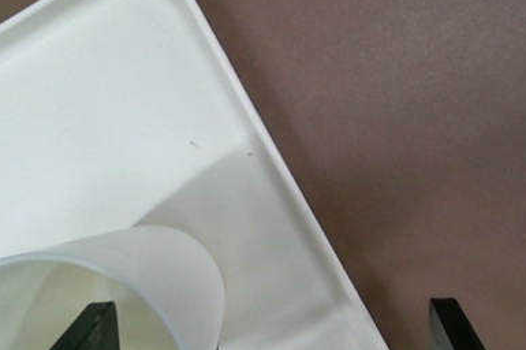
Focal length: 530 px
What's the approach-axis offset to the tray at pixel 100,114 from the fingertips, in cm?
Answer: 6.0cm
Tell me the horizontal and vertical moves to align the end effector with the tray at pixel 100,114. Answer in cm.
Answer: left by 7.4cm, up by 5.4cm
For alignment with the cup at pixel 6,312, is a left correction of the hand required? Reply YES or NO.
Answer: YES
What distance along the pointing axis separates the jaws from the cup at pixel 6,312, in cm?
Answer: 0.9cm
What vertical correction in the tool frame aligns the tool tip with the cup at pixel 6,312, in cm?
Answer: down by 0.6cm
